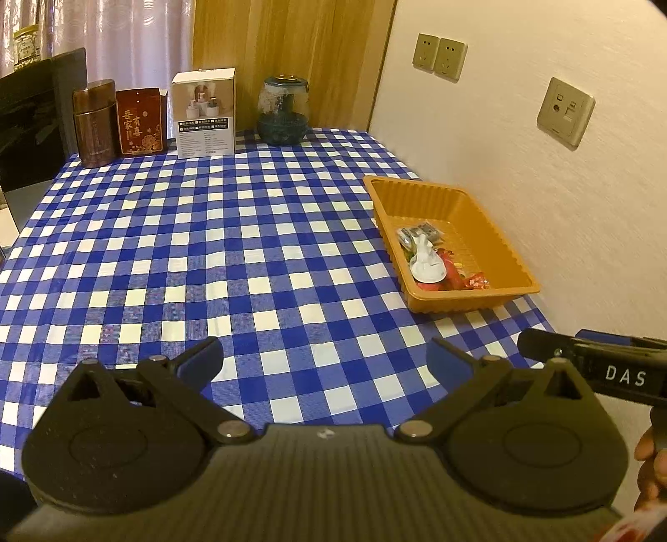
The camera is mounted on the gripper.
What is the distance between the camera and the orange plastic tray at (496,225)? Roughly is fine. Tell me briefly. About 46 centimeters.
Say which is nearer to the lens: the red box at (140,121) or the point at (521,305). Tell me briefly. Looks like the point at (521,305).
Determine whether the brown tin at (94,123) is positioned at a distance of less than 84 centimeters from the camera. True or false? true
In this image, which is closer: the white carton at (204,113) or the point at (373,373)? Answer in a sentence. The point at (373,373) is closer to the camera.
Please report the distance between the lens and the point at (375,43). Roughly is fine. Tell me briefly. Somewhere near 69 centimeters.
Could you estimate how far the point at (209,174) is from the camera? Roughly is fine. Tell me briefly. About 58 centimeters from the camera.
